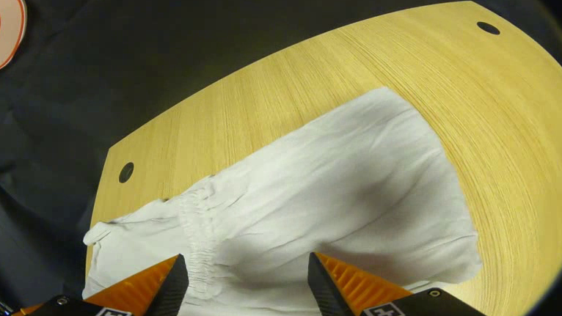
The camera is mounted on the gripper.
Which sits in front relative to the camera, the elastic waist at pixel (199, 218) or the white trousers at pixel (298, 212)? The white trousers
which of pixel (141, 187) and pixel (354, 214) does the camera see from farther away Pixel (141, 187)
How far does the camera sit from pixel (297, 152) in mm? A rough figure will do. 260 mm
